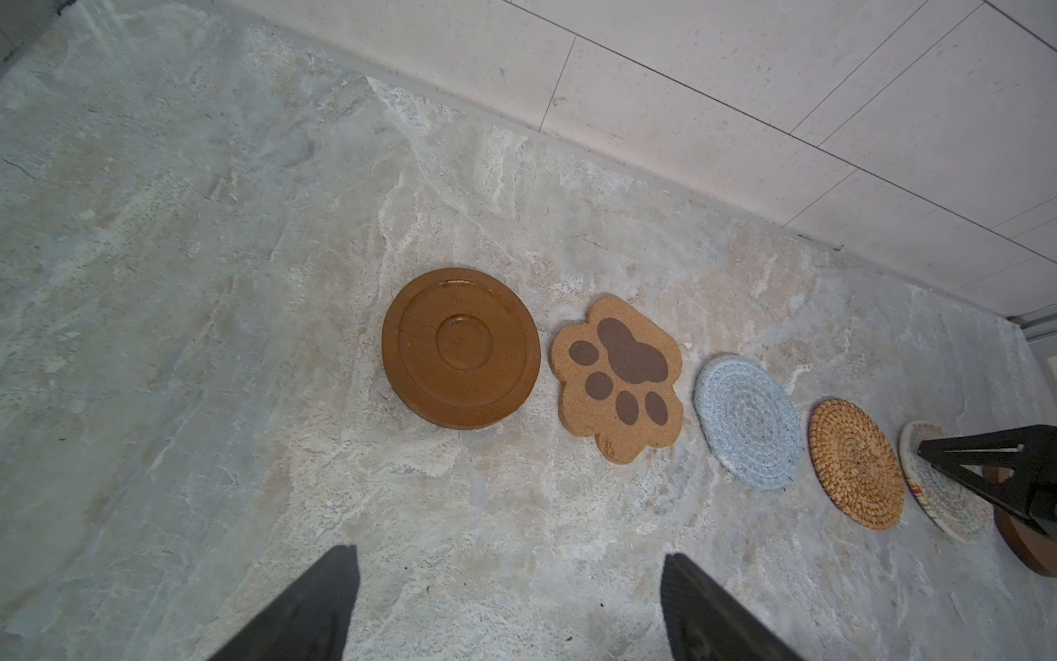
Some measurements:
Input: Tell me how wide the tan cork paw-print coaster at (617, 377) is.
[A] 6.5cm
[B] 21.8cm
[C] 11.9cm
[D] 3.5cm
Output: C
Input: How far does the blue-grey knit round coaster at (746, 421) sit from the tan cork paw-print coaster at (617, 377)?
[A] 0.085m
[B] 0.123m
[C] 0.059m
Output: B
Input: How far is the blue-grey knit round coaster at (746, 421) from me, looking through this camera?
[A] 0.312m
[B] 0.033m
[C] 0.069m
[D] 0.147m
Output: A
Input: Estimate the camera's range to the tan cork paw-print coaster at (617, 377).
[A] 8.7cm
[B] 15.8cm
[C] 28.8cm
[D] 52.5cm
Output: C
